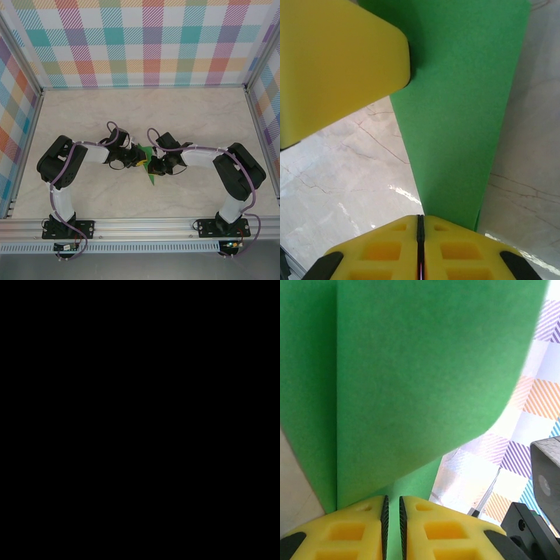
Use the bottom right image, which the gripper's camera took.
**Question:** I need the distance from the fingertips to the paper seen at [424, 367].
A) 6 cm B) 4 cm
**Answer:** A

